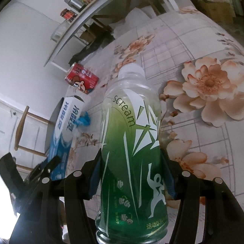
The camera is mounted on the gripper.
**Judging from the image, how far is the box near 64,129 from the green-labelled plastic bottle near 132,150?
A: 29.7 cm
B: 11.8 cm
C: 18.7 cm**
C

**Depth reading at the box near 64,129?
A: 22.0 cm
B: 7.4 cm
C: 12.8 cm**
A

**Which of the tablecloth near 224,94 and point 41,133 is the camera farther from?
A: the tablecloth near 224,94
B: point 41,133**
B

